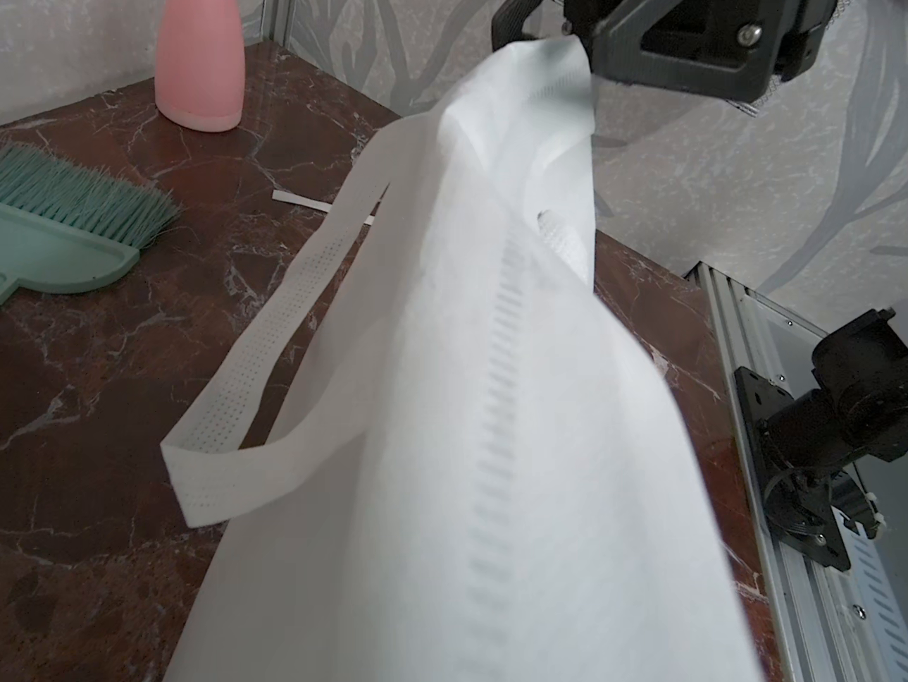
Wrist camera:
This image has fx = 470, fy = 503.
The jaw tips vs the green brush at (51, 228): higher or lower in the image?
Lower.
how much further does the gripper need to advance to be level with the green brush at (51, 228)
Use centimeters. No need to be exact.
Approx. 26 cm.
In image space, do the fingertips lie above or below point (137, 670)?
Above.
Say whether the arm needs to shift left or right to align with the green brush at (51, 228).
Left.
